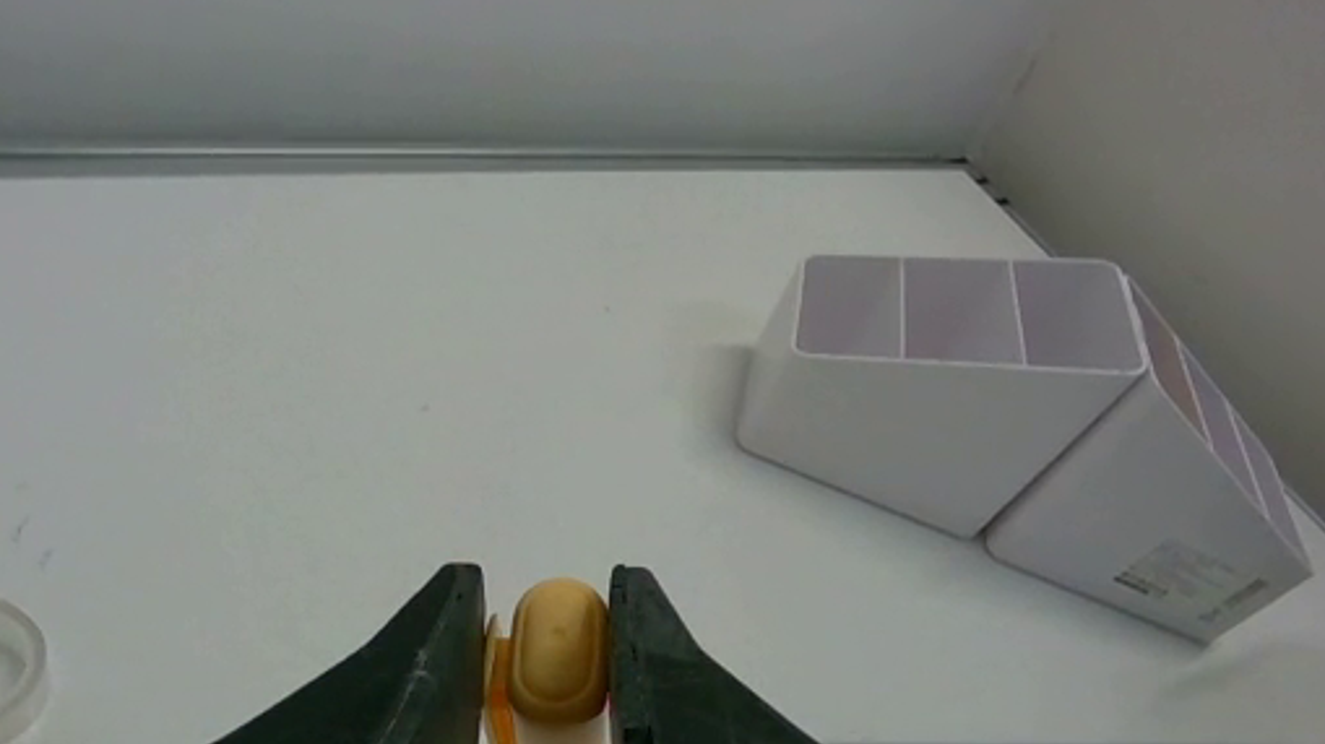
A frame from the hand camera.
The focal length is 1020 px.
Query: How far is the white organiser at pixel [920, 386] from where the picture was taken (mm)? Tell me briefly.
Result: The depth is 479 mm.
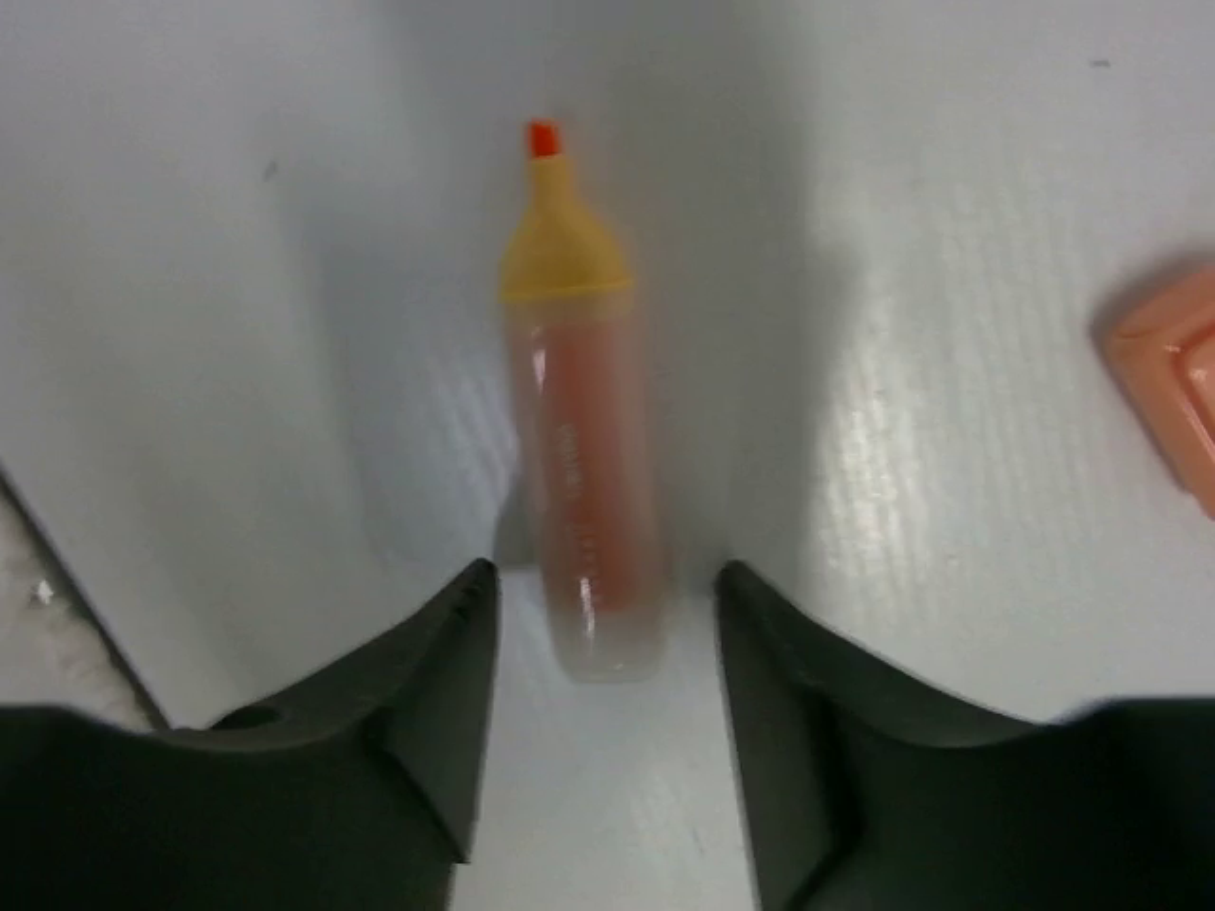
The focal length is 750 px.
Query: How far is the small orange block at pixel [1162, 346] from where the picture was taken (mm)? Tell me briefly.
Result: The depth is 118 mm.
